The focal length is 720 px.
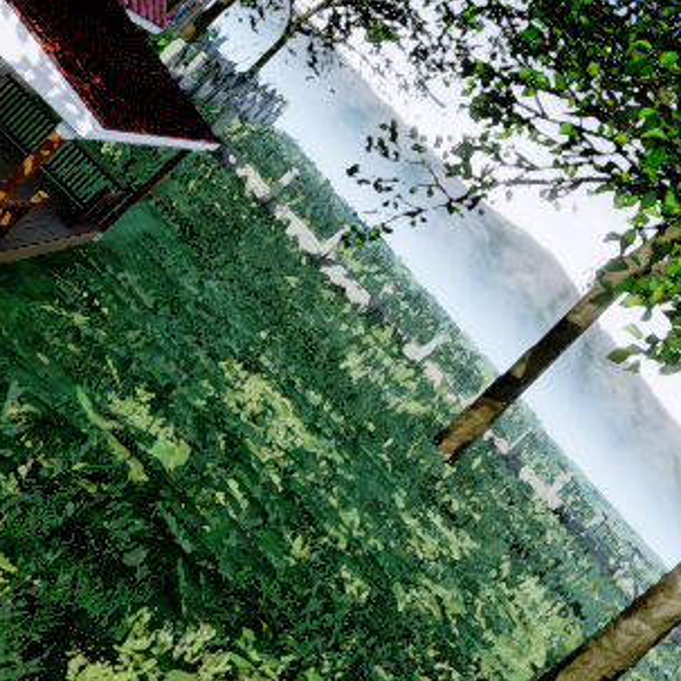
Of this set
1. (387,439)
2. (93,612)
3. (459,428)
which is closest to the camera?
(93,612)

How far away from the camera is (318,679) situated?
1035cm

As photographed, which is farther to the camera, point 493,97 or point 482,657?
point 482,657

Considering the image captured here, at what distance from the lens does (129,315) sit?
14.5 m

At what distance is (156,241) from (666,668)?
87.3 ft

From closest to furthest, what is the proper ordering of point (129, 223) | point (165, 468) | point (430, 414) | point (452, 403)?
1. point (165, 468)
2. point (129, 223)
3. point (430, 414)
4. point (452, 403)

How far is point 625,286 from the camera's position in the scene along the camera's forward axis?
5002 millimetres

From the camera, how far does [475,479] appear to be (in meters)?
27.2

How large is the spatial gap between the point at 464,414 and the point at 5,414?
17.5 metres

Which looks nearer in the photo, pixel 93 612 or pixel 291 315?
pixel 93 612

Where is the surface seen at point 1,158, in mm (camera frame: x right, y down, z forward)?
(-5728, -3178, 14195)

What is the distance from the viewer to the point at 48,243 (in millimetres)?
13352

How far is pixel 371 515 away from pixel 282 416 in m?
3.02

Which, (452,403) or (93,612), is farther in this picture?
(452,403)

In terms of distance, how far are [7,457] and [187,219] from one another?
1320cm

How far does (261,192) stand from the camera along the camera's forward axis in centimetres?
3208

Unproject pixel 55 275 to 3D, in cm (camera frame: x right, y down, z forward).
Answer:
(-461, -108, 1339)

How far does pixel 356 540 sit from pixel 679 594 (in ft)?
23.1

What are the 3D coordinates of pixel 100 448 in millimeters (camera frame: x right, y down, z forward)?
(-3134, 1490, 10654)

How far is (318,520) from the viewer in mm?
13963

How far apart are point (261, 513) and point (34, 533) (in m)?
4.65

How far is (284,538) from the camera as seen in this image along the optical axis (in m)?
12.6

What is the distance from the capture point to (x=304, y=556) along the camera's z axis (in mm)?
12473
